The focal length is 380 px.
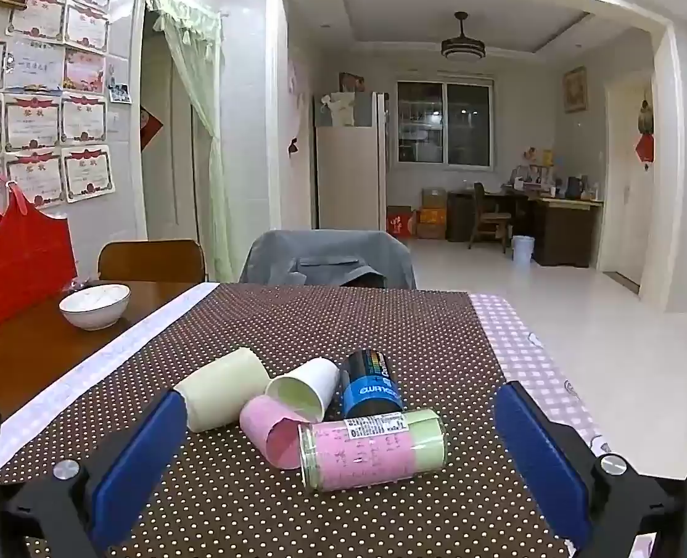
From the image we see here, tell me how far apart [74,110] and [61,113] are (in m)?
0.078

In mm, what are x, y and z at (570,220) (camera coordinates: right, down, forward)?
(2390, -618, 3469)

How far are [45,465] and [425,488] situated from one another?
1.404 ft

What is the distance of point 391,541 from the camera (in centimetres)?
26.7

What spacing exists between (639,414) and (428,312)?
4.822 feet

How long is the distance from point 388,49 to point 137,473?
520.9cm

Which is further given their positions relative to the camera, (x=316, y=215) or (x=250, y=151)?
(x=316, y=215)

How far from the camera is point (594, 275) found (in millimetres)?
3338

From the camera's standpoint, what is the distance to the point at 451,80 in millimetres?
4500

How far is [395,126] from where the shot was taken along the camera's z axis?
4812 millimetres

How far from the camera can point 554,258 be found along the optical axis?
3.602m

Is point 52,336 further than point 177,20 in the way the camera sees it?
No

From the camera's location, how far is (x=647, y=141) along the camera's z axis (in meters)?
2.631

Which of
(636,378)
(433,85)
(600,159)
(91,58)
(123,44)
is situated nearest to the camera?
(91,58)

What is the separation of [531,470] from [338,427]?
264mm

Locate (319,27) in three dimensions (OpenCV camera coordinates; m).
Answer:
(-0.254, -2.749, 3.507)

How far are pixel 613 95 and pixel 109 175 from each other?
426.9cm

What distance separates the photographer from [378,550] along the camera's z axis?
0.258m

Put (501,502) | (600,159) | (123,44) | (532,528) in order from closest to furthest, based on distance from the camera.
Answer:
(532,528) < (501,502) < (123,44) < (600,159)

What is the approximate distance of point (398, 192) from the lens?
5060 mm

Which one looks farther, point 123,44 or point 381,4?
point 381,4

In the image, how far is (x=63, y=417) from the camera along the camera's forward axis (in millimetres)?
388

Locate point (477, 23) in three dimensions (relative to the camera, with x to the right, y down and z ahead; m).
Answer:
(1.472, -2.814, 3.313)
